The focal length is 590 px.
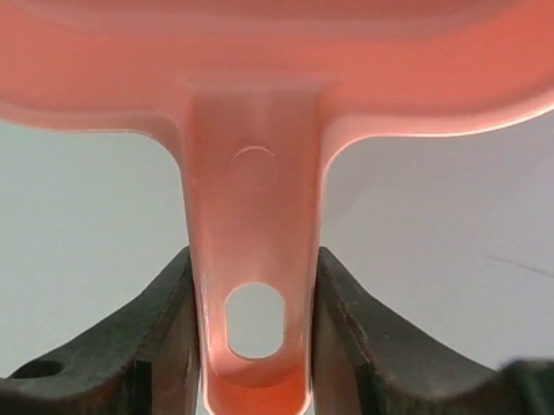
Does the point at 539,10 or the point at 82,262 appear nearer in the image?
the point at 539,10

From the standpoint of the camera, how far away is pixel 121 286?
217mm

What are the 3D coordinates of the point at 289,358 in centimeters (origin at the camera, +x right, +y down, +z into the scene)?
(0.3, 3.2, 12.8)

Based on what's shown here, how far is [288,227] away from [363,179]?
0.195 ft

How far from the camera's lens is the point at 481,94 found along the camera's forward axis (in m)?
0.102

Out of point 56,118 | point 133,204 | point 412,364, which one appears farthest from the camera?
point 133,204

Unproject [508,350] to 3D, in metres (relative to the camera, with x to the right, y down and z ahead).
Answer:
(0.061, 0.038, 0.159)

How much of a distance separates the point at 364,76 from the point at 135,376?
0.218ft

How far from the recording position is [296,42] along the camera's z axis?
0.113 meters

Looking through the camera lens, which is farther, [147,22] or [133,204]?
[133,204]

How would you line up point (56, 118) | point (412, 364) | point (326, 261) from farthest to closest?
point (326, 261) > point (56, 118) > point (412, 364)

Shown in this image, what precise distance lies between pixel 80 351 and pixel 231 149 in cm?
4.4

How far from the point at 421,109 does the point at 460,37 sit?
0.020 meters

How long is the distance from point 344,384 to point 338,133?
0.147 ft

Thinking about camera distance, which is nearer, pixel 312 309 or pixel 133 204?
pixel 312 309

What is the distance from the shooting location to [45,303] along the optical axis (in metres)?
0.233

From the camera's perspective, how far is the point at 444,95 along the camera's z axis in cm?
10.3

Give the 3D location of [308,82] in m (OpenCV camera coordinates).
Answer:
(0.006, -0.022, 0.103)

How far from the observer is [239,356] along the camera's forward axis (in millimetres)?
131

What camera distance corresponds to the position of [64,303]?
0.229 meters

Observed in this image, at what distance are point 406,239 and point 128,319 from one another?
9.5cm

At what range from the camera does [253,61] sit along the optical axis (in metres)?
0.106

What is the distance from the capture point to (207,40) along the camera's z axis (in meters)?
0.112
